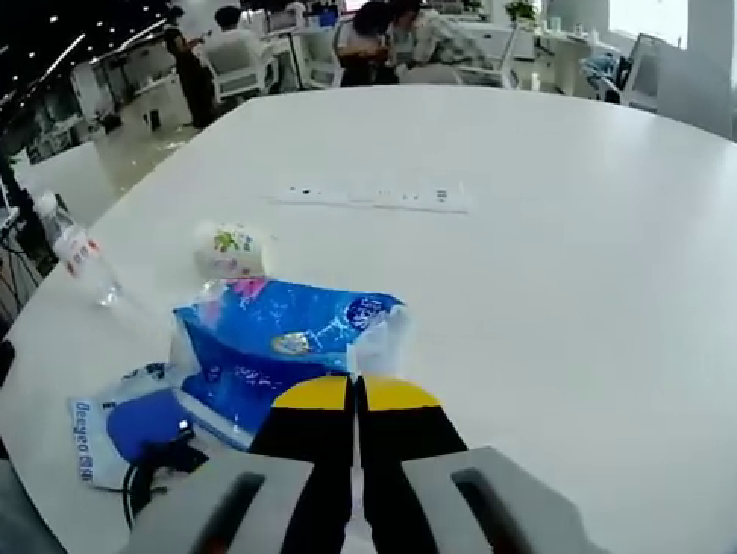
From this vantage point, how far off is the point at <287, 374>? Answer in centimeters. 14.1
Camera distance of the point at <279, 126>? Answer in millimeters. 694
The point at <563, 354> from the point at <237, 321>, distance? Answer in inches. 10.3
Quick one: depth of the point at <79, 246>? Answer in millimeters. 287
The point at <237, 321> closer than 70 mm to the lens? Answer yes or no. No
